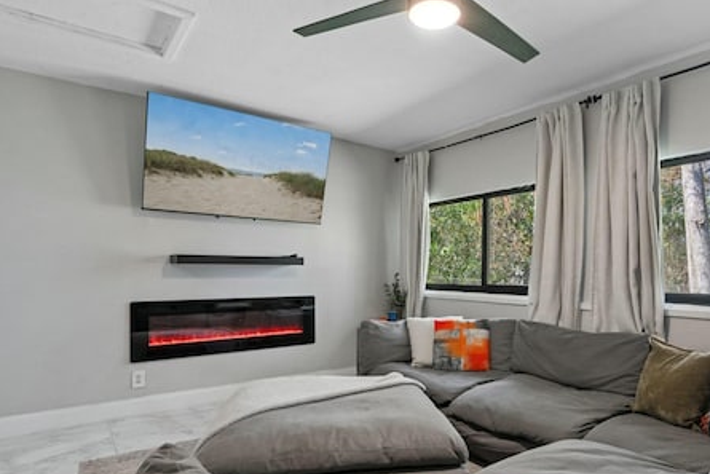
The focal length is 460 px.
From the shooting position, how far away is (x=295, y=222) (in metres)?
4.57

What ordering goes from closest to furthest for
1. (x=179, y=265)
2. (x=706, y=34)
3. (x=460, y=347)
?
(x=706, y=34)
(x=460, y=347)
(x=179, y=265)

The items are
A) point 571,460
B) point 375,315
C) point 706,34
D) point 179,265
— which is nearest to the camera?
point 571,460

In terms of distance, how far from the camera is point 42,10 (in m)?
2.77

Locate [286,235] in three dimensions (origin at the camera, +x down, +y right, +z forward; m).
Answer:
(0.00, -0.64, 4.55)

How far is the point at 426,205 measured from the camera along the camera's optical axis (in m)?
4.76

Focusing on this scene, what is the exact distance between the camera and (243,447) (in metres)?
1.68

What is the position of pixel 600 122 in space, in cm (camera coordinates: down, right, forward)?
(-81, 174, 313)

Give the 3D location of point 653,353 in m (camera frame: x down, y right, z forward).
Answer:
(0.63, 1.62, 2.27)

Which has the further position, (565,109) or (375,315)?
(375,315)

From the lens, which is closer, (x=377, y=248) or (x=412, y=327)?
(x=412, y=327)

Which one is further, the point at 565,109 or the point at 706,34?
the point at 565,109

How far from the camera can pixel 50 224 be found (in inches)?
142

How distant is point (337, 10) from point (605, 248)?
222 centimetres

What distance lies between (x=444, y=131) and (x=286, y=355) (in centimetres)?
269

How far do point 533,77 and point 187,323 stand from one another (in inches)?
132

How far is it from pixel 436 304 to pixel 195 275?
7.46 feet

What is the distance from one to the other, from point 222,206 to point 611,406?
10.9 ft

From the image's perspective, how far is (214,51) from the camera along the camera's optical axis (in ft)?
10.2

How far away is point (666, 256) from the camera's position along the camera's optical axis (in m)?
2.81

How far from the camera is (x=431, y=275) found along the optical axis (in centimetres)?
482

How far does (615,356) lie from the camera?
2.53 meters

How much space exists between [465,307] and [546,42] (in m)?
2.38
